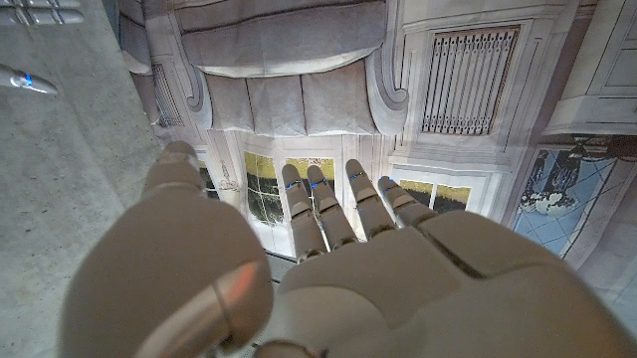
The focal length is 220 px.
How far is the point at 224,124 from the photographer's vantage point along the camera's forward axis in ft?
2.501

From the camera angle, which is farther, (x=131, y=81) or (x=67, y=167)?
(x=131, y=81)

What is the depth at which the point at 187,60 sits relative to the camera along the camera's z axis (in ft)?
2.220

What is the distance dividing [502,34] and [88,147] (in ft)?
3.630

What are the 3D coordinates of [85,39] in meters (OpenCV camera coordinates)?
(-0.691, -0.405, 0.666)

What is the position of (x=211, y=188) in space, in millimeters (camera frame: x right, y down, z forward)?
(-446, 11, 957)

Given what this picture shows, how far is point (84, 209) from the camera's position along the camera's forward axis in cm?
70.7

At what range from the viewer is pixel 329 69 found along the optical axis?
540mm

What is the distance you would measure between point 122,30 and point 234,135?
16.13 inches

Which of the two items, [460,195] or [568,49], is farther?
[460,195]

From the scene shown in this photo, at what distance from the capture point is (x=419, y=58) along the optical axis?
47.3cm

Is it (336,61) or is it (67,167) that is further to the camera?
(67,167)

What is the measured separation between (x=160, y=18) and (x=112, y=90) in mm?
288

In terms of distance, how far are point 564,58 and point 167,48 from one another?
96.4 cm

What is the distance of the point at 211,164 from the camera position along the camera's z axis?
2.901 feet

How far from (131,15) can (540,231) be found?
3.942 ft

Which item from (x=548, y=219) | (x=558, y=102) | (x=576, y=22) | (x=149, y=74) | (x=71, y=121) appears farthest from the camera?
(x=149, y=74)

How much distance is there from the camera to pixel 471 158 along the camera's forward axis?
1.682 ft

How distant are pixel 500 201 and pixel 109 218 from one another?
119.2cm

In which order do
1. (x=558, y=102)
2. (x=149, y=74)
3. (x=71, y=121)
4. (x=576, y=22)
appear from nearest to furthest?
(x=576, y=22), (x=558, y=102), (x=71, y=121), (x=149, y=74)

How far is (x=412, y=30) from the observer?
0.456 meters

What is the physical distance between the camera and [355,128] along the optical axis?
1.954 ft

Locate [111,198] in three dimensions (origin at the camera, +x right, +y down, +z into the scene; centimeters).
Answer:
(-70.9, 4.1, 77.3)
